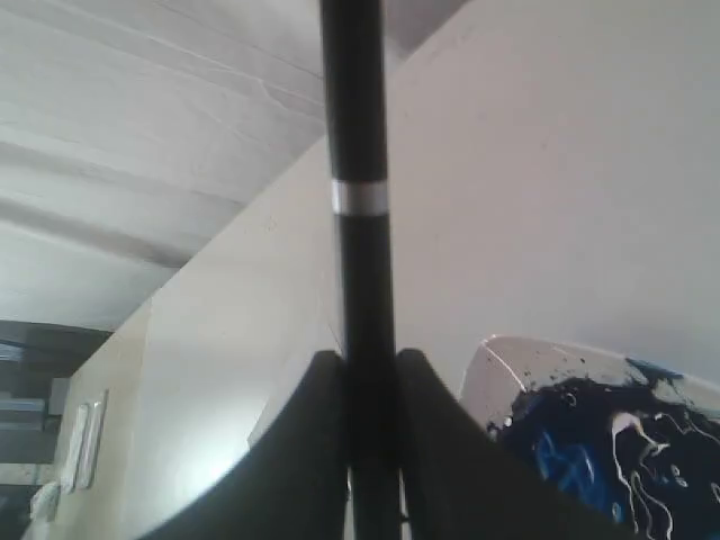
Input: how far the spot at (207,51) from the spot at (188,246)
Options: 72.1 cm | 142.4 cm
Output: 72.1 cm
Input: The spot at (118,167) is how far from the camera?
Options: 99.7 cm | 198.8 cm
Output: 99.7 cm
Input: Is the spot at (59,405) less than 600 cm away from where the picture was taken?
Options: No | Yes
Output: Yes
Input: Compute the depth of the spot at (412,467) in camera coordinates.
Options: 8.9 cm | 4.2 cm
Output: 8.9 cm
